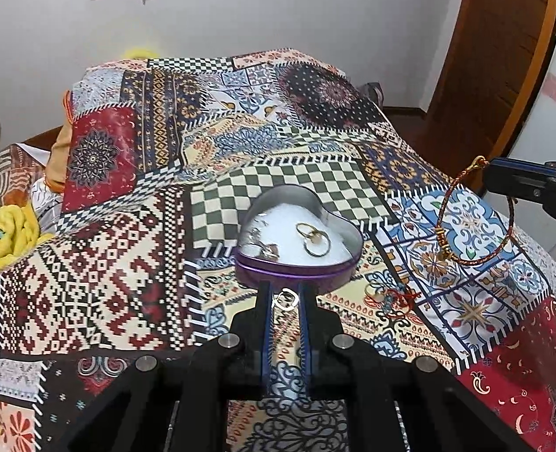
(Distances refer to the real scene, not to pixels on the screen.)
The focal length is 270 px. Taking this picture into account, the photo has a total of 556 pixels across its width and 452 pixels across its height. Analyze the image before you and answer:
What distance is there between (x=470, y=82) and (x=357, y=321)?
2.03m

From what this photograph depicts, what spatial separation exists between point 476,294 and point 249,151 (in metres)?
0.35

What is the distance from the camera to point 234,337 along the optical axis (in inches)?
3.17

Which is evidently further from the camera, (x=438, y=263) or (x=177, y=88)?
(x=177, y=88)

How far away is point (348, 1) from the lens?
43.38 inches

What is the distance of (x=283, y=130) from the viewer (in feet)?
1.43

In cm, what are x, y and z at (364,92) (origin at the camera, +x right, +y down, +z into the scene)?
(51.7, -80.4, 142.9)

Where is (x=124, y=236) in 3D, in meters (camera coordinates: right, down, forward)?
(-0.141, 0.010, 0.220)

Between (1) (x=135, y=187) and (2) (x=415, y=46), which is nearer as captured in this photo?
(1) (x=135, y=187)

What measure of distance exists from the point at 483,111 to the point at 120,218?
2.02 meters

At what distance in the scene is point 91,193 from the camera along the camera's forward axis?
39.9cm

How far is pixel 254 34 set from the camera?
1139mm

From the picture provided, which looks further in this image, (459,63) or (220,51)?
(459,63)

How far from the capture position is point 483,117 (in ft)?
4.33

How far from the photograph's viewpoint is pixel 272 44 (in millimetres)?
1215

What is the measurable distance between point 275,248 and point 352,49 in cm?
167.1

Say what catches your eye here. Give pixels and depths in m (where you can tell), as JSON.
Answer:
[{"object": "red cord bracelet", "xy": [476, 223]}, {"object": "red-threaded trinket", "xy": [394, 303], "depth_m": 0.201}, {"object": "small silver ring", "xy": [287, 299]}, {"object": "heart-shaped tin", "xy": [269, 264], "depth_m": 0.183}, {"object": "patchwork bedspread", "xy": [119, 246], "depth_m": 0.213}]

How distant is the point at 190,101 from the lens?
48.3cm
